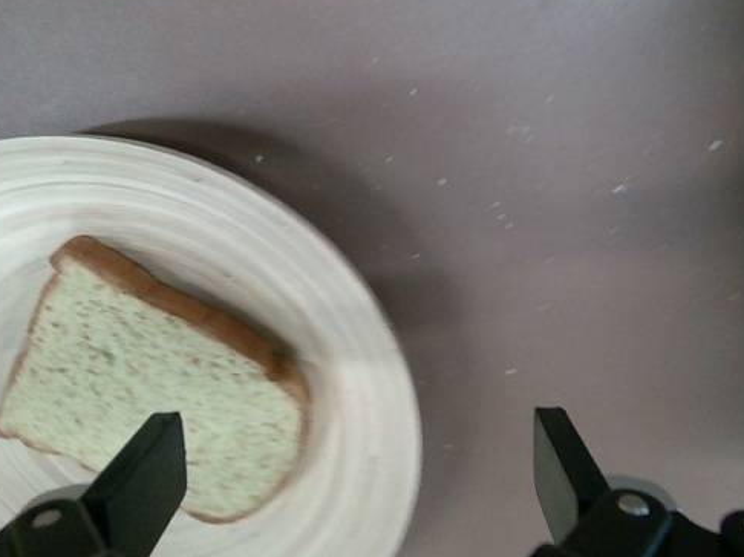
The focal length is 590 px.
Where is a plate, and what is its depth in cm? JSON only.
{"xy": [349, 338], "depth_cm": 26.5}
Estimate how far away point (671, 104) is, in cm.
26.7
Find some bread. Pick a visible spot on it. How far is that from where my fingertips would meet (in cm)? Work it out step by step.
Where the fingertips would meet: pixel (359, 420), depth ≈ 16.4 cm
Bread: pixel (150, 401), depth ≈ 28.1 cm
Ahead = object depth - fingertip depth = 28.1 - 16.4 = 11.7 cm
Right of the fingertips ≈ -10.7 cm
Down from the fingertips ≈ 3.4 cm
Straight-line distance = √(ahead² + right² + down²) = √(11.7² + (-10.7)² + 3.4²) = 16.2 cm
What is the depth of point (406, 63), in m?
0.267
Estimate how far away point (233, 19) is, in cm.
26.5
